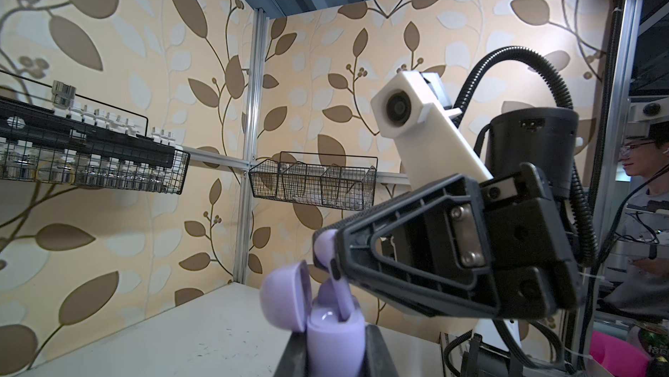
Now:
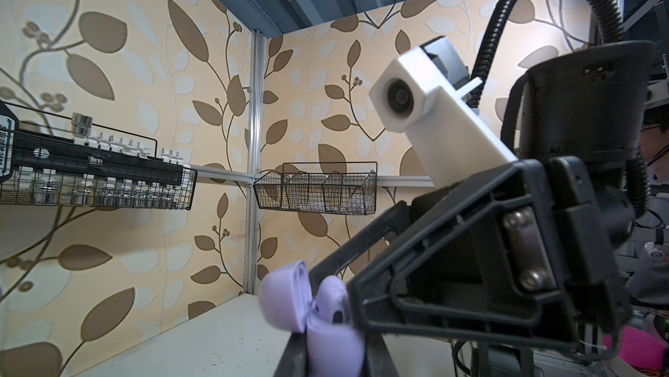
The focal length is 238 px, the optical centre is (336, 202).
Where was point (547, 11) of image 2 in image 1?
[562, 15]
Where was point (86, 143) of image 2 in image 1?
[68, 115]
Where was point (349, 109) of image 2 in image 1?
[352, 101]
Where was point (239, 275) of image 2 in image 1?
[229, 264]
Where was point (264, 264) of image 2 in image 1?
[256, 253]
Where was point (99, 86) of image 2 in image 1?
[85, 54]
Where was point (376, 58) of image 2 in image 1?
[383, 49]
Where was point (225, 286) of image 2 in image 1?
[214, 274]
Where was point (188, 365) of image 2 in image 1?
[173, 355]
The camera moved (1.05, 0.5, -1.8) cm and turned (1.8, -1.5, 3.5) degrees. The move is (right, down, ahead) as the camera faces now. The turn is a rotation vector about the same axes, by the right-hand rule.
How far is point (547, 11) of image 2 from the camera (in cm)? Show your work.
Same point in image 1: (562, 15)
Lens distortion: small, but non-square pixels can throw off triangulation
Depth ~ 61.7 cm
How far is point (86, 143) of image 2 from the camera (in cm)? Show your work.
Same point in image 1: (68, 115)
Lens distortion: small
Corrected for the turn = (68, 115) rotated by (-1.8, 1.5, -3.5) degrees = (80, 141)
Parallax in x = 80 - 86 = -6 px, too small to triangulate
Depth ~ 37.8 cm
